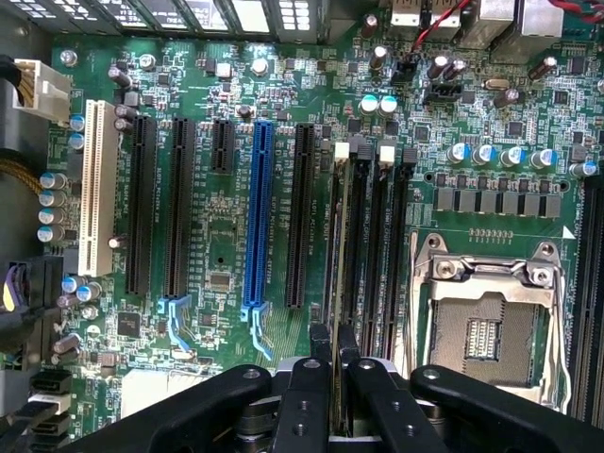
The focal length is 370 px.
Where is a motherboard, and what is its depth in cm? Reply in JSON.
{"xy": [288, 188], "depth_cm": 18.8}
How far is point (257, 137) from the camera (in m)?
0.180
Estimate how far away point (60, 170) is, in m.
0.193
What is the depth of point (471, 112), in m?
0.183
